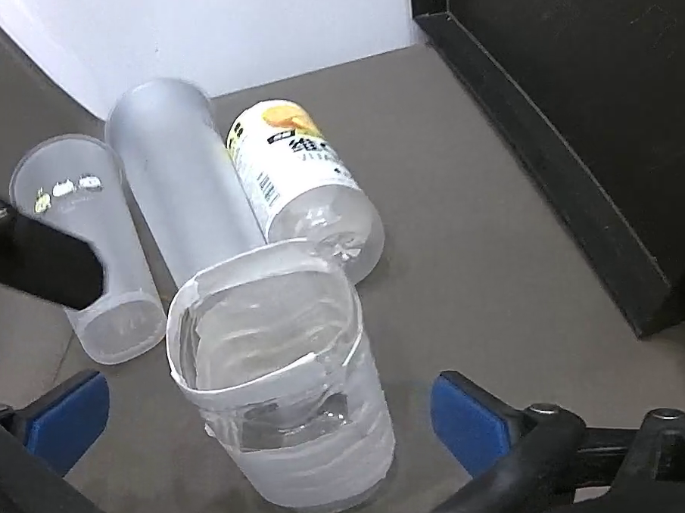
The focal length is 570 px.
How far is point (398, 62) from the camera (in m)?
0.445
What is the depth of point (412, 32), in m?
0.475
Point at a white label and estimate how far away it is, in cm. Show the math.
Position in the image: (279, 152)
Opposite edges: (241, 180), (323, 137)
Size in pixels = √((323 - 241)² + (180 - 137)²) = 93 px
Actual size ≈ 5.5 cm
Depth = focal length · actual size / size in pixels = 570 · 5.5 / 93 = 33.7 cm
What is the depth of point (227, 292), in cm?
19.7
